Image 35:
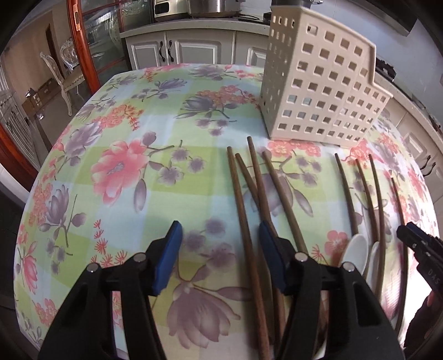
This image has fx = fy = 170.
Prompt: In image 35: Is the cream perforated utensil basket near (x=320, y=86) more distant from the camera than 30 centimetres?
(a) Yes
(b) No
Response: b

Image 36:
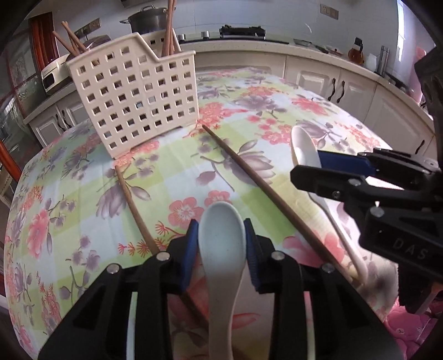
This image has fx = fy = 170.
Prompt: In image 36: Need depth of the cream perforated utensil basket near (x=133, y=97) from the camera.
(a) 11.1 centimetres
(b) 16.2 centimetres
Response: b

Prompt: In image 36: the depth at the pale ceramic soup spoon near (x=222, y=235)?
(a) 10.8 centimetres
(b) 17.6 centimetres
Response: a

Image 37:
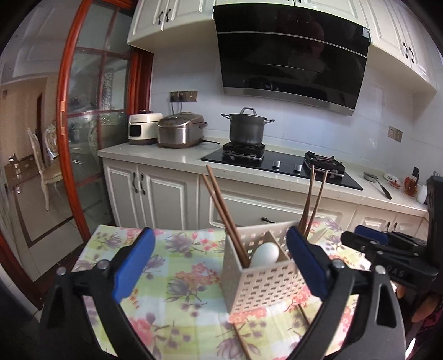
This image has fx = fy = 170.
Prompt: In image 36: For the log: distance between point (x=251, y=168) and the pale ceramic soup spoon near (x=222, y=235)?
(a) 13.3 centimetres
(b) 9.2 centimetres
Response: b

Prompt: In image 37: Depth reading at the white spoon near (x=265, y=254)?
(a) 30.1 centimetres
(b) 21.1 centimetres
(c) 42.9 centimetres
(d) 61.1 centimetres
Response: b

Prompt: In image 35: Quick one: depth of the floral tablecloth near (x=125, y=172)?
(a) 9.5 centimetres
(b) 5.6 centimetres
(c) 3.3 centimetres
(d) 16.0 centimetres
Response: d

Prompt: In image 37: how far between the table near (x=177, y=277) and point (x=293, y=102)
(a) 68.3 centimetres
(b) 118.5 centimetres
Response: b

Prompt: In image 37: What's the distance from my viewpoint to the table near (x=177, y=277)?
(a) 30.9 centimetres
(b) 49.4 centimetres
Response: a

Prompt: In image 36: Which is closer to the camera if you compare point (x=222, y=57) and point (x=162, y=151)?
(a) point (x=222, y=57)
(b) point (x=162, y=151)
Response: b

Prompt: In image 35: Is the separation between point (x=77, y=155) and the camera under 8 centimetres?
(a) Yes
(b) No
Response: b

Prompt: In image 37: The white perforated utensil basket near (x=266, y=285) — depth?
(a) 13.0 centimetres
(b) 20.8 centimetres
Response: b

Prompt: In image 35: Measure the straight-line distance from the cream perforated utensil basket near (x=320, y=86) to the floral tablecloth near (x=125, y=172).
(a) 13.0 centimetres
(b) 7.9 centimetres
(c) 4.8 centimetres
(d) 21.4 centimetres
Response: d

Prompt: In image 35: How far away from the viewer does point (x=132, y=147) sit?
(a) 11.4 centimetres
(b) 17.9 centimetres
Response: b

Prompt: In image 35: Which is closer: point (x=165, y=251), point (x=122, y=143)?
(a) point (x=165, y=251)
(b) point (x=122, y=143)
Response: a

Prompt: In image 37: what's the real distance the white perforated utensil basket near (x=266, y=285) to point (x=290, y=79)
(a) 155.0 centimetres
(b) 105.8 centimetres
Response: b

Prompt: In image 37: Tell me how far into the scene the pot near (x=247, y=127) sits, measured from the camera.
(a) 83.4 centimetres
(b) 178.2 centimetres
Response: a

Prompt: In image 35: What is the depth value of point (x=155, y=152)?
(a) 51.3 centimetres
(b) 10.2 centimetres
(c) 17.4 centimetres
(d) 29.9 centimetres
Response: c

